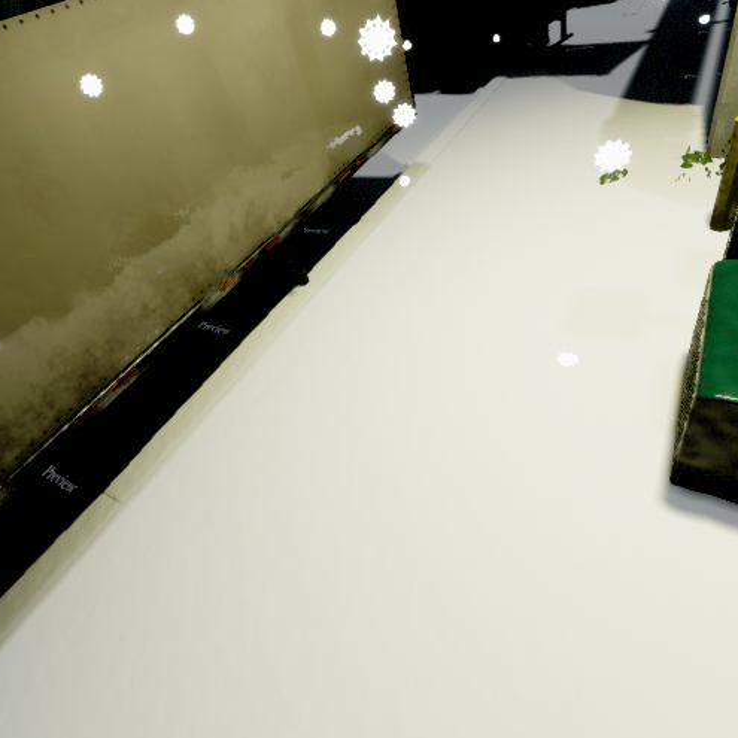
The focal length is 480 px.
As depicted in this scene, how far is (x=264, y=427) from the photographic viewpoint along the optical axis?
15.6 feet

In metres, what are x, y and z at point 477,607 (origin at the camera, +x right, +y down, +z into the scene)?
(0.70, 1.51, 3.22)

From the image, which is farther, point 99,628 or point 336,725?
point 99,628

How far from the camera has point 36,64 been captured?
306 centimetres

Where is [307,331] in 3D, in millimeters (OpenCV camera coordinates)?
(-730, -464, 5637)

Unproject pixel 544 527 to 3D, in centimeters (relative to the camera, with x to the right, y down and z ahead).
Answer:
(123, 109, 347)

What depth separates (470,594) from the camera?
3287 mm

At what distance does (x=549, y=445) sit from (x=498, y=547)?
3.08 feet

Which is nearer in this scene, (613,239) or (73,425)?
(73,425)

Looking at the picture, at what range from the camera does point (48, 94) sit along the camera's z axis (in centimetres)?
317

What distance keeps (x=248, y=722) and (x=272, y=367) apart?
315cm

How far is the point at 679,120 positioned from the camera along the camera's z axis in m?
7.07

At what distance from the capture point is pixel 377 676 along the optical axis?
310 centimetres

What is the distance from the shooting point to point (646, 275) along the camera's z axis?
16.2 feet

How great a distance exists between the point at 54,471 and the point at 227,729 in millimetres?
3705

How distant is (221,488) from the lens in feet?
14.3

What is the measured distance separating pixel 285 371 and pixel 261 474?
128 centimetres

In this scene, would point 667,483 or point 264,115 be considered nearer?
point 667,483

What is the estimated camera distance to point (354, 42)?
5744 millimetres

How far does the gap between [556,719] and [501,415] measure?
80.9 inches

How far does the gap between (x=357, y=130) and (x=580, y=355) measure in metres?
4.14

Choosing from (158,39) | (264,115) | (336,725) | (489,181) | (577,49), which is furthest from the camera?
(577,49)

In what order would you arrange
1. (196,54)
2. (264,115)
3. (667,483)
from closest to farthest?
(667,483) → (196,54) → (264,115)
